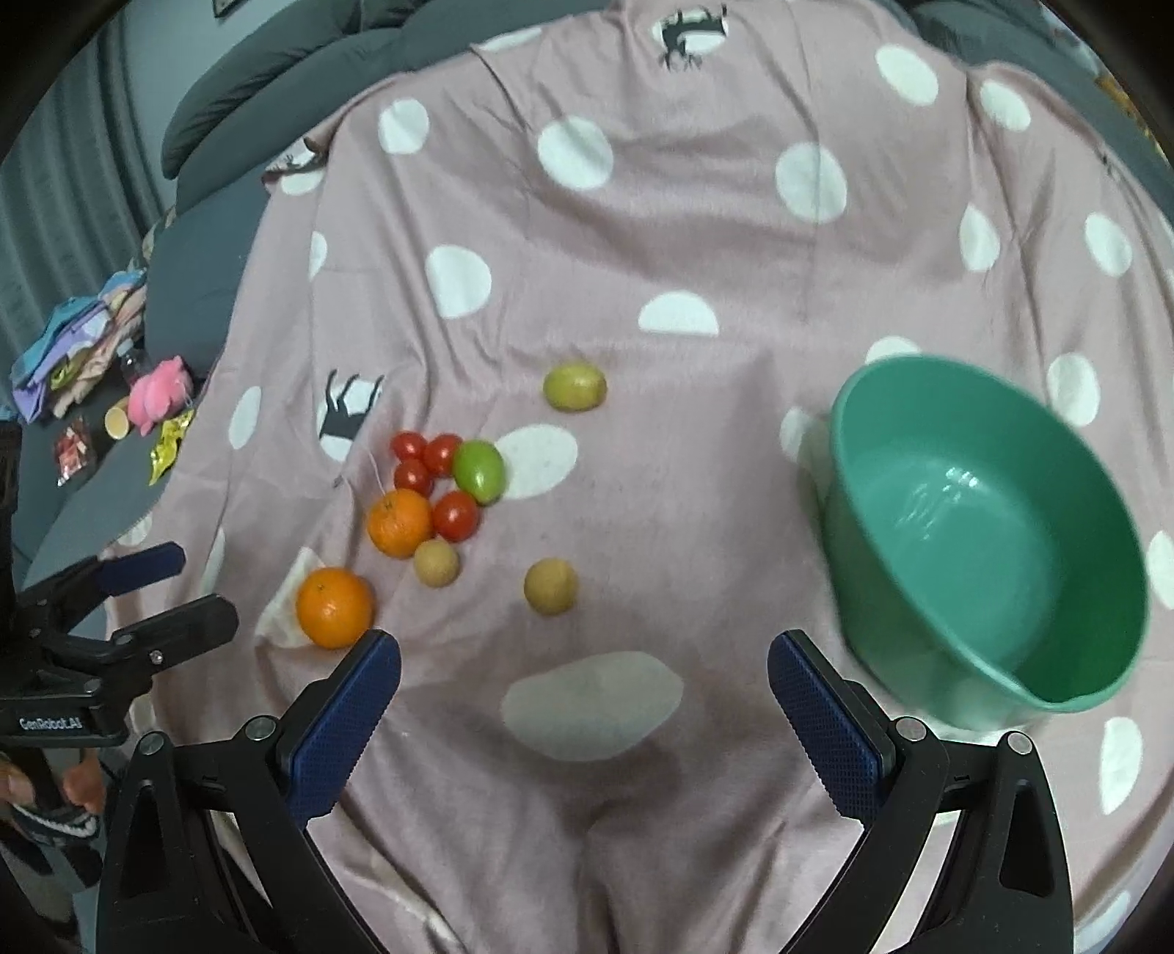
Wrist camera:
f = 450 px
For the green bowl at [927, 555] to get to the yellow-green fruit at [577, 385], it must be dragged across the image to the left.
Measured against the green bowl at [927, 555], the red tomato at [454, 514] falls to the left in the image.
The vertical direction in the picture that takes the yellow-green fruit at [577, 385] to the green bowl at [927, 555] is down.
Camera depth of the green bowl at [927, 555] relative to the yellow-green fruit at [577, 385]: closer.
